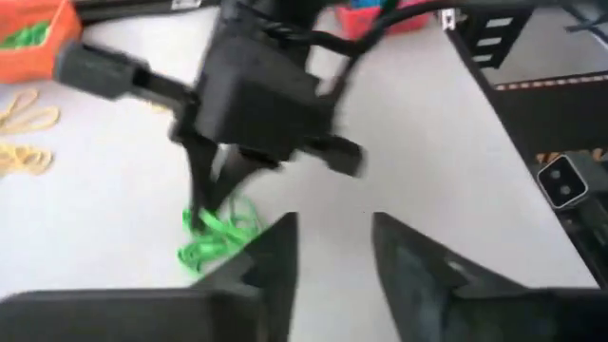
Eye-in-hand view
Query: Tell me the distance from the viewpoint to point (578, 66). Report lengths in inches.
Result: Looks like 68 in.
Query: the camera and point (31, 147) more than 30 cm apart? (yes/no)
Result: Yes.
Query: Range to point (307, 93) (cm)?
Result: I'd estimate 15 cm.
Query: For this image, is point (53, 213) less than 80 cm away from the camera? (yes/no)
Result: Yes.
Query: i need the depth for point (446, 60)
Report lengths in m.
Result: The depth is 0.45 m.
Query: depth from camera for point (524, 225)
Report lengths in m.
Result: Somewhere near 0.31 m.
